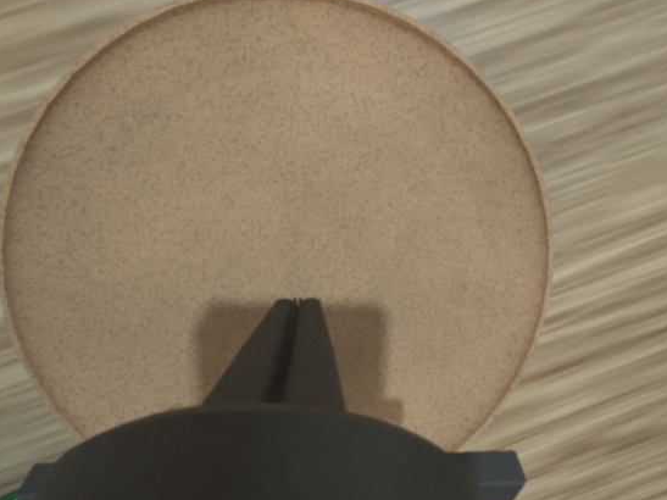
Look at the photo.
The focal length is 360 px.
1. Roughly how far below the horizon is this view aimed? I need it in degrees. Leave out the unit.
78
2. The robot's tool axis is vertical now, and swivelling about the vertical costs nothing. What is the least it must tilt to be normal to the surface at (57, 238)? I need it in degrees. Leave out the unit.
17
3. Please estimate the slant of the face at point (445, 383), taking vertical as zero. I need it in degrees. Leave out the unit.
77
